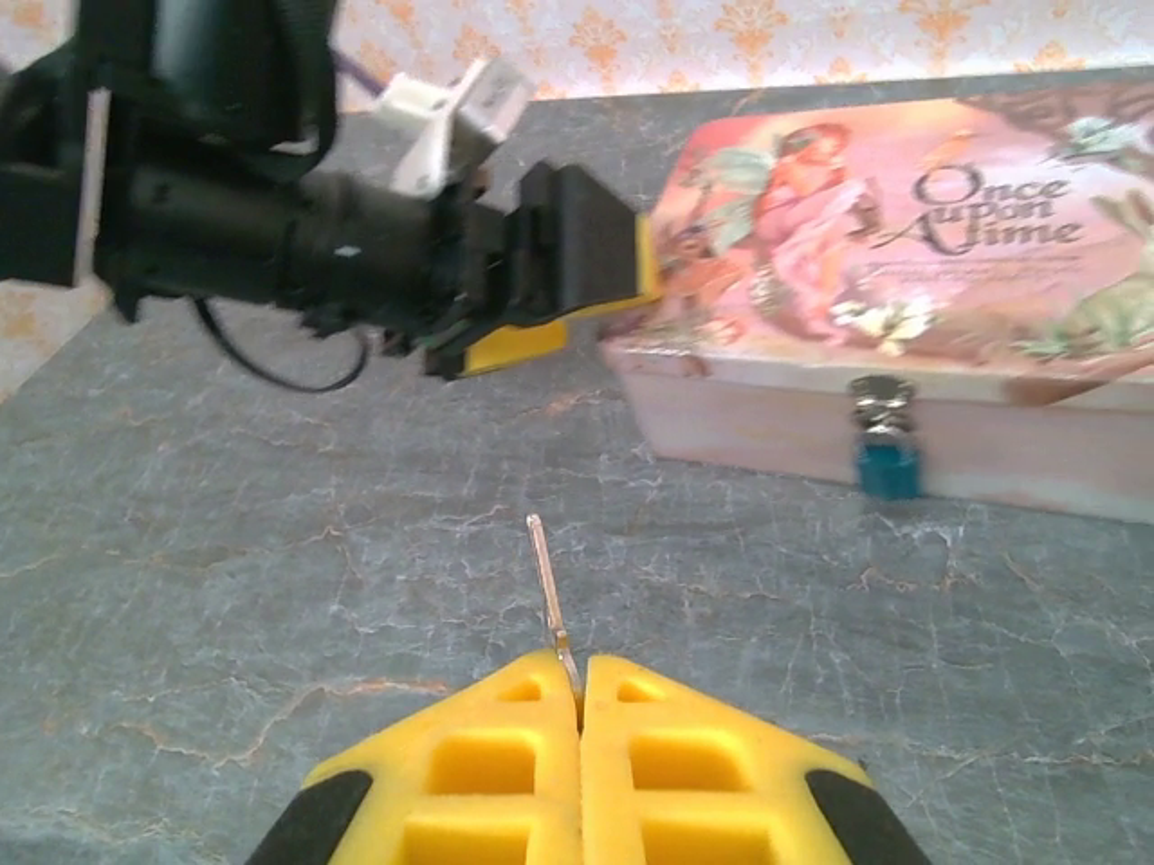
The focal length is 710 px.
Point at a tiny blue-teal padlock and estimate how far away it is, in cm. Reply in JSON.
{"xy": [888, 458], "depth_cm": 28.3}
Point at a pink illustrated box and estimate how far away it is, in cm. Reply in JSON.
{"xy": [951, 247], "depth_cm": 28.0}
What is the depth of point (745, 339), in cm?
28.3
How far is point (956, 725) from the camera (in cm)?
25.3
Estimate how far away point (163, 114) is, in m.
0.21
